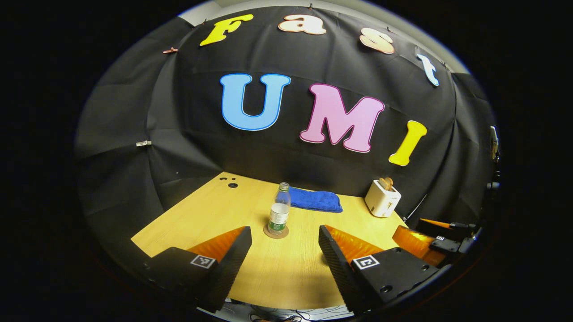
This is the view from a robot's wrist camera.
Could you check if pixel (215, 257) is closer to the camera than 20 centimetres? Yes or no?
yes
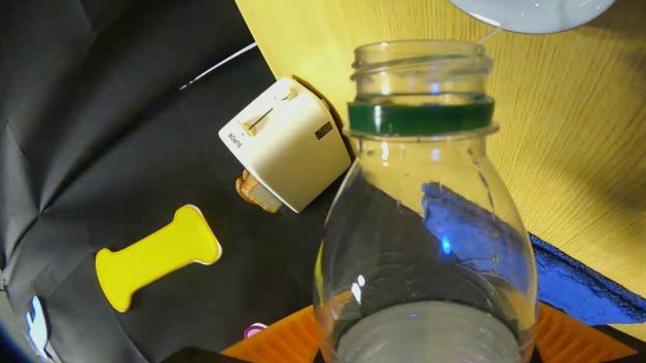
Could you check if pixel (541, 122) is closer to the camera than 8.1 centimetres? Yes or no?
no
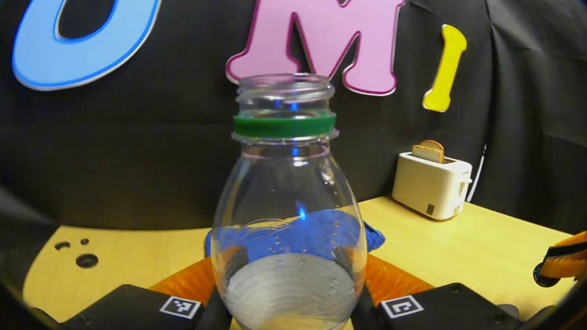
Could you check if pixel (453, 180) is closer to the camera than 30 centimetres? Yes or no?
no
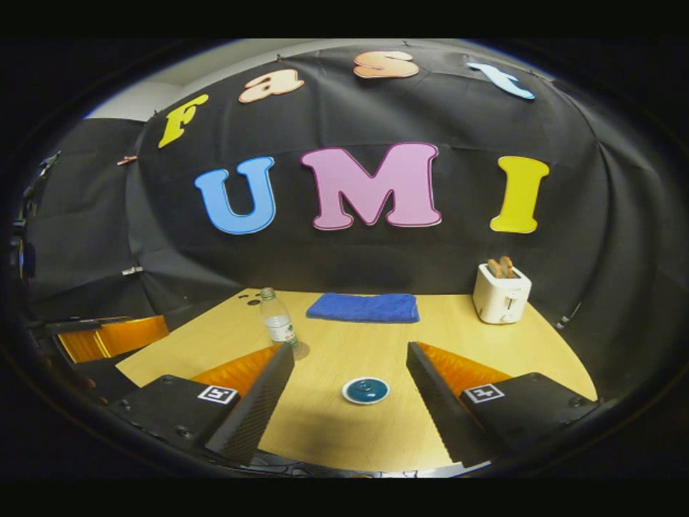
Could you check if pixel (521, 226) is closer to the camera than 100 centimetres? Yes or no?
yes
